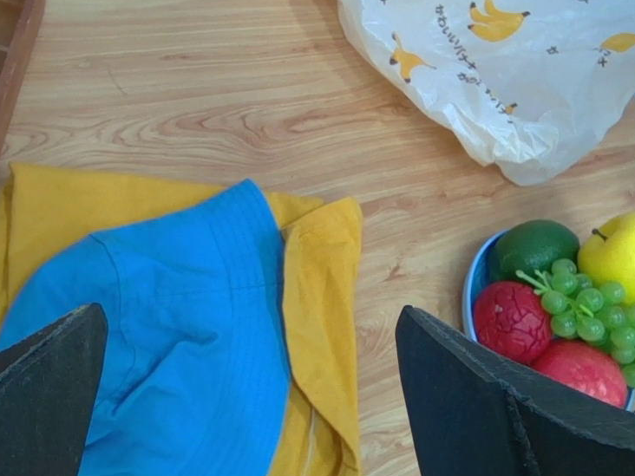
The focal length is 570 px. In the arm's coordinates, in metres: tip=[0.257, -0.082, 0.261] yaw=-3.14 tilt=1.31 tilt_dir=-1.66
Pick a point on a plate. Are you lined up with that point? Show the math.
Plate: at (477, 284)
Where the gripper would land if lowered straight down: (124, 423)
Error right in the image ~ 0.304 m
Error up in the image ~ 0.138 m
Image right, in the arm's axes = (cos(yaw), sin(yaw)) = (cos(-3.14), sin(-3.14)) = (-1.000, -0.002)
Image up, in the arm's axes = (-sin(yaw), cos(yaw)) = (0.002, -1.000)
Move = error right * image right + error up * image up = 0.304 * (-1.000, -0.002) + 0.138 * (0.002, -1.000) = (-0.304, -0.139) m
Goal = tip + move = (0.257, -0.082) + (-0.304, -0.139) = (-0.047, -0.221) m
Distance to move = sqrt((-0.304)**2 + (-0.139)**2) = 0.334 m
Lined up (within 0.02 m)? 0.334 >= 0.02, so no
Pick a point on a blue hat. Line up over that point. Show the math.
Blue hat: at (186, 324)
Where the gripper would land if lowered straight down: (124, 423)
Error right in the image ~ 0.035 m
Error up in the image ~ 0.066 m
Image right, in the arm's axes = (cos(yaw), sin(yaw)) = (cos(-3.14), sin(-3.14)) = (-1.000, -0.002)
Image up, in the arm's axes = (-sin(yaw), cos(yaw)) = (0.002, -1.000)
Move = error right * image right + error up * image up = 0.035 * (-1.000, -0.002) + 0.066 * (0.002, -1.000) = (-0.035, -0.066) m
Goal = tip + move = (0.257, -0.082) + (-0.035, -0.066) = (0.222, -0.148) m
Distance to move = sqrt((-0.035)**2 + (-0.066)**2) = 0.075 m
Already lined up (within 0.02 m)? 0.075 >= 0.02, so no
